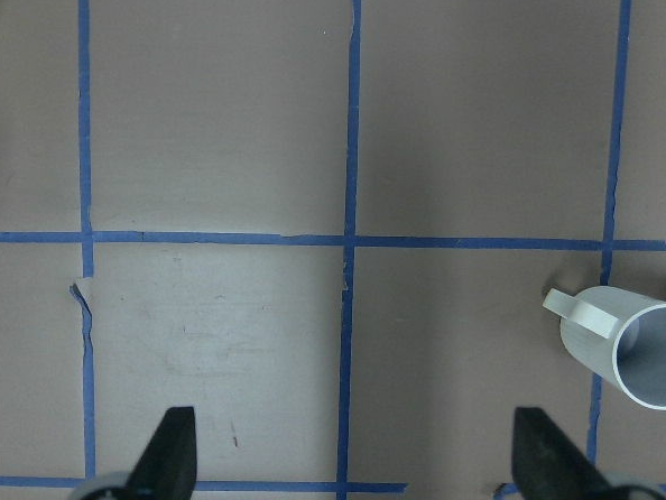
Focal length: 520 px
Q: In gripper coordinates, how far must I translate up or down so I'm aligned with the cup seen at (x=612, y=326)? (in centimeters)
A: down 4
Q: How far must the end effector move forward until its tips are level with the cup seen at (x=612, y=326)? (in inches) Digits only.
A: 9
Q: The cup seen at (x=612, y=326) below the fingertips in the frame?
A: no
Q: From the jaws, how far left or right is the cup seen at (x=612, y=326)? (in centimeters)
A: right 22
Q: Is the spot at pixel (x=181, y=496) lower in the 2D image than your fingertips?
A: yes
